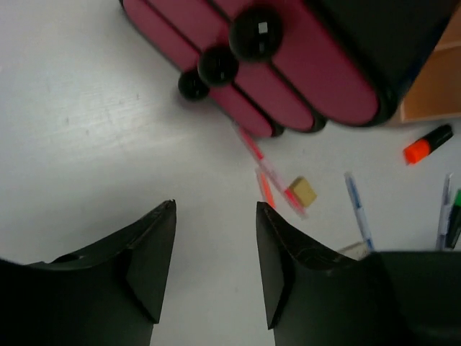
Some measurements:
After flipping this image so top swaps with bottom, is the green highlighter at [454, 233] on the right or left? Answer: right
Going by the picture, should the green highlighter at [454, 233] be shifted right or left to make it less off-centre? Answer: left
